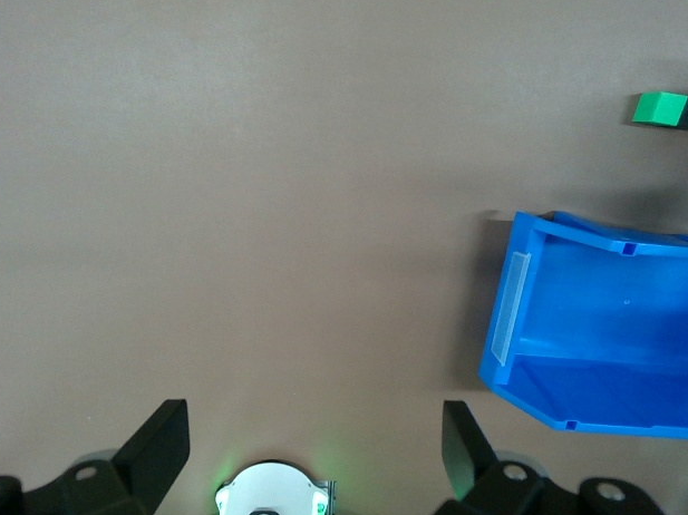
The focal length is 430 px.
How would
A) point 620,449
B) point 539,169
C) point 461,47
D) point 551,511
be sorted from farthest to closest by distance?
point 620,449
point 539,169
point 461,47
point 551,511

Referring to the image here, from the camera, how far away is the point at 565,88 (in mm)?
533

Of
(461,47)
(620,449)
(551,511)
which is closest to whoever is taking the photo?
(551,511)

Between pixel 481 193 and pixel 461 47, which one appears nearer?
pixel 461 47

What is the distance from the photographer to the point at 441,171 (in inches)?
22.11

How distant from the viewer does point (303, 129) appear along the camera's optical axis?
54.4 cm

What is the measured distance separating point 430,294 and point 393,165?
0.189 meters

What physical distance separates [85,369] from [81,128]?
0.351 m

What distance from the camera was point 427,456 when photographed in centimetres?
69.7

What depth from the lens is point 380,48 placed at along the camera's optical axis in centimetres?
51.8

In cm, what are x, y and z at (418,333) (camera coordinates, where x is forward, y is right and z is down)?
(63.0, 10.9, 11.2)

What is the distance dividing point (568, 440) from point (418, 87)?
596 mm

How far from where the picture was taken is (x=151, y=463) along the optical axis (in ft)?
0.397

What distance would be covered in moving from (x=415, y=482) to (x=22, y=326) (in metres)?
0.655

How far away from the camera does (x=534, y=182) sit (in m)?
0.567

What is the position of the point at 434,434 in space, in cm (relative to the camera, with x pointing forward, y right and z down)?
(68.4, 14.4, 28.3)

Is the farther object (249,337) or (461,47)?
(249,337)

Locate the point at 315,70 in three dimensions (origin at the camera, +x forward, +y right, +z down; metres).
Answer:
(0.524, -0.035, -0.225)

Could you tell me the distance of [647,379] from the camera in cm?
61.9

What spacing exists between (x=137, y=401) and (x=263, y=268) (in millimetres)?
302

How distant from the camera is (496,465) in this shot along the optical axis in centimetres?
10.9

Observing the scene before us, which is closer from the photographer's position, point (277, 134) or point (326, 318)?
point (277, 134)

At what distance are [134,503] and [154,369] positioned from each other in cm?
61.7
